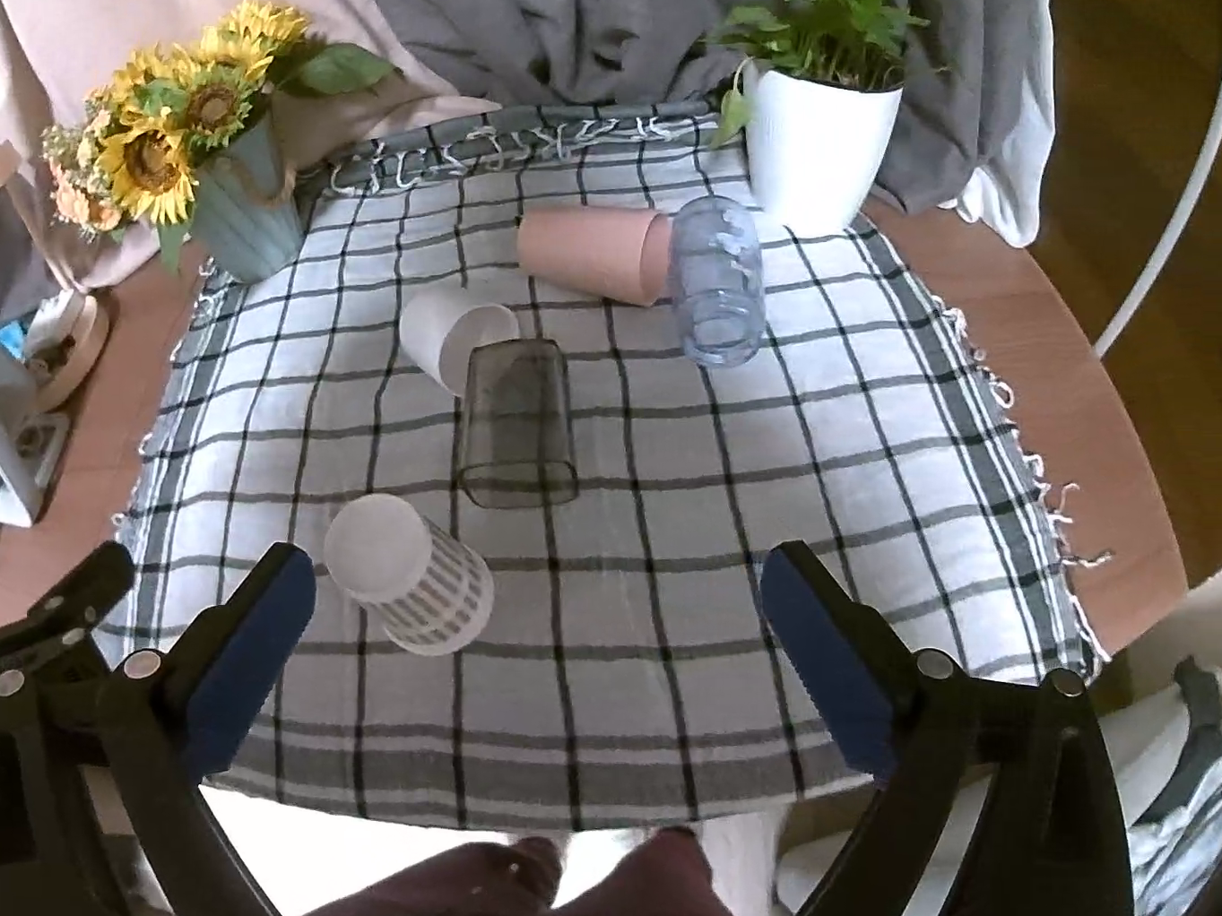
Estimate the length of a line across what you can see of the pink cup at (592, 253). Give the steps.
Physical size ≈ 6.6 cm
Opposite edges: (590, 294), (596, 207)
Size in pixels = sqrt((596 - 590)^2 + (294 - 207)^2) = 87 px
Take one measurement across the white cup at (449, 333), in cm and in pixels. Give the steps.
Physical size ≈ 6.0 cm
Opposite edges: (418, 366), (479, 302)
Size in pixels = sqrt((479 - 418)^2 + (366 - 302)^2) = 88 px
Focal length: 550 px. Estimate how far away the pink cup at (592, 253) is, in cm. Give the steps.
Distance from the camera = focal length * physical size / size in pixels = 550 * 6.6 / 87 = 41.7 cm
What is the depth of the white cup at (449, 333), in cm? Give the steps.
Distance from the camera = focal length * physical size / size in pixels = 550 * 6.0 / 88 = 37.5 cm
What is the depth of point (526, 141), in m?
0.554
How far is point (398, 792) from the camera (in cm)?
24.1
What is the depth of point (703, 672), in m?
0.262
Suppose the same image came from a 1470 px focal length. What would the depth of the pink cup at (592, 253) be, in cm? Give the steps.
Distance from the camera = focal length * physical size / size in pixels = 1470 * 6.6 / 87 = 111.5 cm
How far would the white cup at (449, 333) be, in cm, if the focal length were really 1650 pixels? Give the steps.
Distance from the camera = focal length * physical size / size in pixels = 1650 * 6.0 / 88 = 112.5 cm
